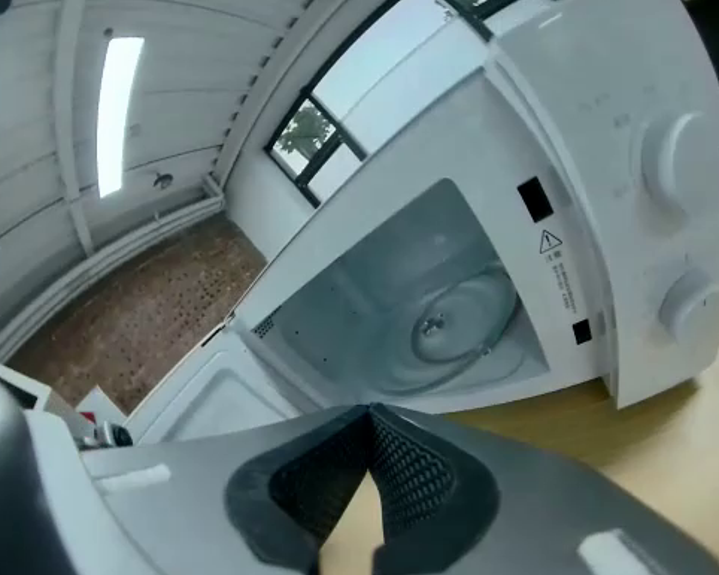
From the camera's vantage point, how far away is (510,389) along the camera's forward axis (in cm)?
16.4

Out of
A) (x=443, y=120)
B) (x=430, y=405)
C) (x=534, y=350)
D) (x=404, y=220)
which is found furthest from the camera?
(x=404, y=220)

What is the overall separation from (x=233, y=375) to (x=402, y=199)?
267mm

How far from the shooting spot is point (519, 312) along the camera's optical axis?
0.708 feet

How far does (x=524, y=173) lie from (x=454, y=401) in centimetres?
20.7

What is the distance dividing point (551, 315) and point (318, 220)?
0.169 meters

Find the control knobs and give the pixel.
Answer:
(676, 153)

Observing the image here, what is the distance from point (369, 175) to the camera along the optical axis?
123mm

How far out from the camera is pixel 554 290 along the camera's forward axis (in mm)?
112

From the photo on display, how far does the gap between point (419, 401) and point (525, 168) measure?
233 mm

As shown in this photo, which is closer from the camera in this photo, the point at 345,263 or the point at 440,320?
the point at 440,320

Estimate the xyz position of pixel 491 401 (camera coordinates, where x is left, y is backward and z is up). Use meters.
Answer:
(-0.125, -0.179, -0.107)

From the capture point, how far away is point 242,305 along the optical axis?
24.4cm

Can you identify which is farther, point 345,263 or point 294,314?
point 345,263

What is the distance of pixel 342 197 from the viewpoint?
0.447ft

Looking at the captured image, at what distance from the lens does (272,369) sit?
0.279 meters

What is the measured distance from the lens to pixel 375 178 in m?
0.123

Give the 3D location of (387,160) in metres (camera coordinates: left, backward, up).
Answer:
(-0.015, -0.115, 0.070)
